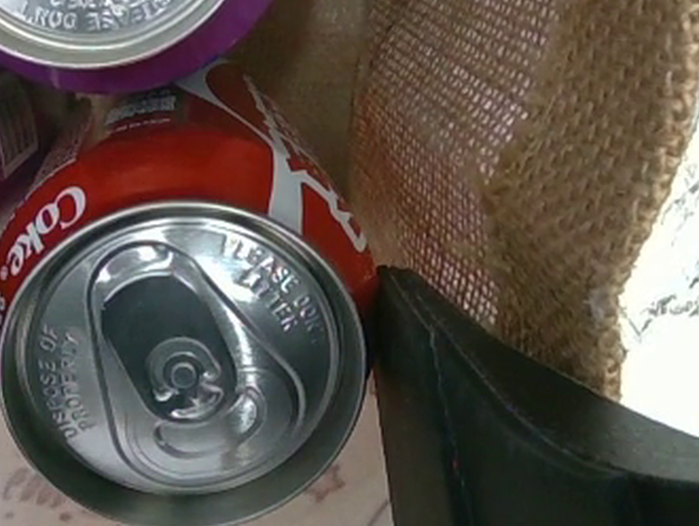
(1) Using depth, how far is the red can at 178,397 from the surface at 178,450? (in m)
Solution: 0.008 m
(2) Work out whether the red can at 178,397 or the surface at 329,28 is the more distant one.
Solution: the surface at 329,28
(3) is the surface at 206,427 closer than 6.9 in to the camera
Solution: yes
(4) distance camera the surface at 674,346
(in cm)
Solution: 27.8 cm
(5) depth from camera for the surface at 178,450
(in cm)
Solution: 11.6 cm
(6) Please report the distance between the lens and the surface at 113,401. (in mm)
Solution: 113 mm
